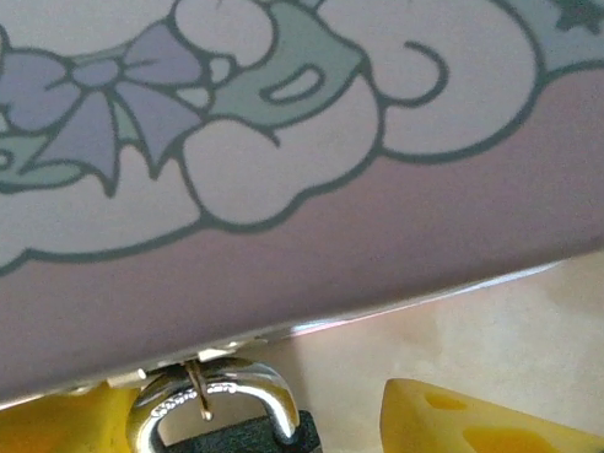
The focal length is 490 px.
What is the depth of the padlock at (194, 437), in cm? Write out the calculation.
Actual size ≈ 3.4 cm
Endpoints: (128, 437), (318, 437)
Size in the image = 318 - 128 = 190 px
Depth = focal length × actual size / size in the image = 490 × 3.4 / 190 = 8.8 cm
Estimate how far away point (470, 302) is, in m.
0.111
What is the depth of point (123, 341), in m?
0.039
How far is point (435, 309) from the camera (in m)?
0.111
